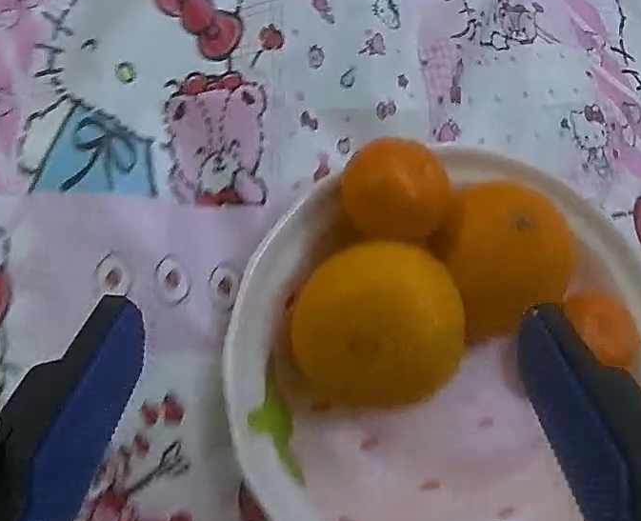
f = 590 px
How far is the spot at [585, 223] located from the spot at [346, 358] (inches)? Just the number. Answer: 5.4
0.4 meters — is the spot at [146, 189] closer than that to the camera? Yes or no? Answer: yes
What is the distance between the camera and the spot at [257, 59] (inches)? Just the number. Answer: 9.8
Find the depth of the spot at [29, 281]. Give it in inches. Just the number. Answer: 7.9
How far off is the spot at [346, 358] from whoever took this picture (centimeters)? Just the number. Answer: 19.5
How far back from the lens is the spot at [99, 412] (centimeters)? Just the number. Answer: 9.3
